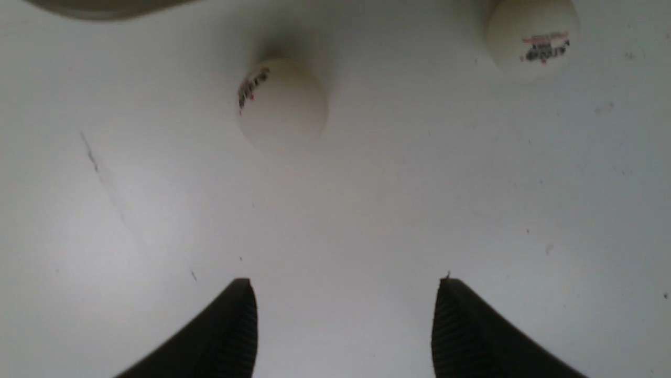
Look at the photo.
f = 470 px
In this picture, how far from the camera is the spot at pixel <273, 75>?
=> 18.7 cm
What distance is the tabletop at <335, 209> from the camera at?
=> 24.4 cm
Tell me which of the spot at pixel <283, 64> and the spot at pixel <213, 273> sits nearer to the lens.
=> The spot at pixel <283, 64>
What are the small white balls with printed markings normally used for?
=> Playing table tennis
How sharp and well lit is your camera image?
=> Dim, slightly soft and grainy
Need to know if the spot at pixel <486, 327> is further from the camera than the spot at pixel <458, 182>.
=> No
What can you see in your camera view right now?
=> Two white balls with dark and red printing rest on a pale, scuffed surface, with two dark gripper fingers at the bottom and part of a curved object at the top left.
